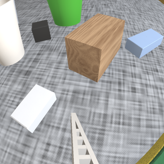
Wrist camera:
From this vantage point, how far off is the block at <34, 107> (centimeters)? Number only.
11.4
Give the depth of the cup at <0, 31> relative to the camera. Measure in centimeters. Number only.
12.4
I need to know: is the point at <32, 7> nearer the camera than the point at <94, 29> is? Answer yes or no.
No.
